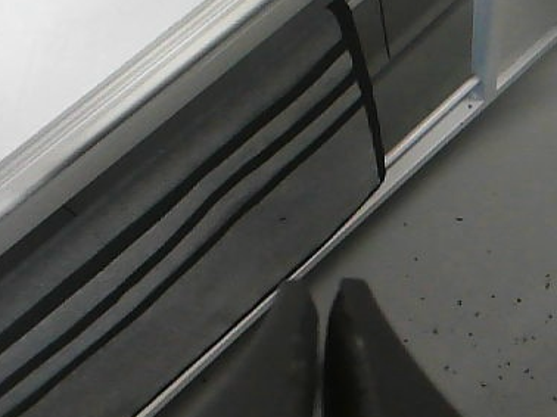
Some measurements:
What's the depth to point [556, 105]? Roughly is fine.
about 115 cm
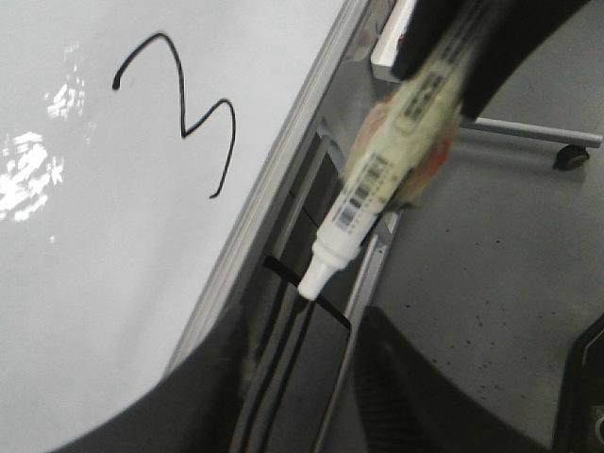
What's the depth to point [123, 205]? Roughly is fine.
about 28 cm
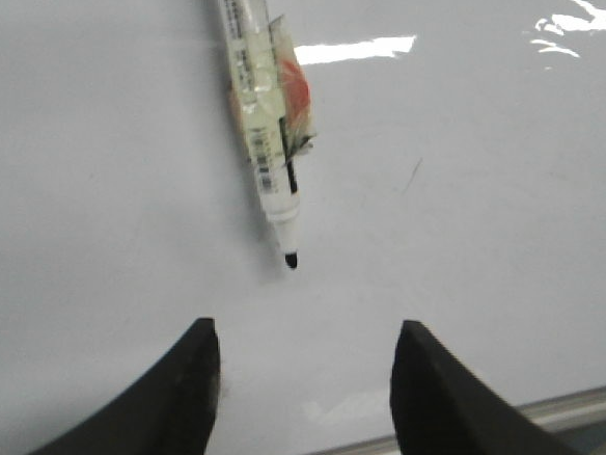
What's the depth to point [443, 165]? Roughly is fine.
about 21 cm
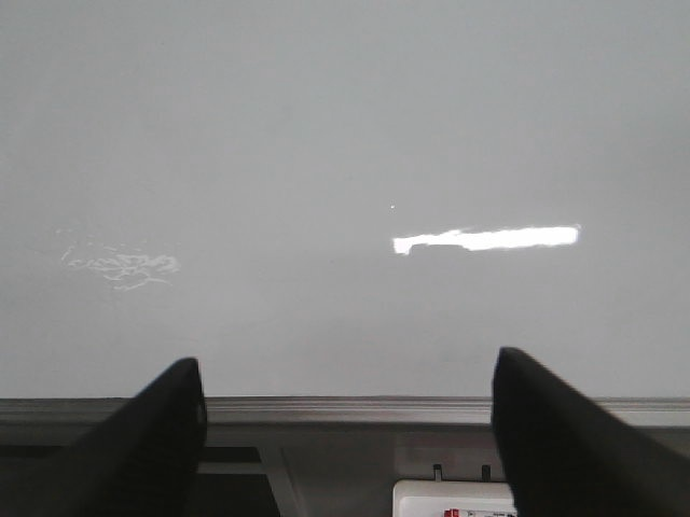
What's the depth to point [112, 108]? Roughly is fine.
about 39 cm
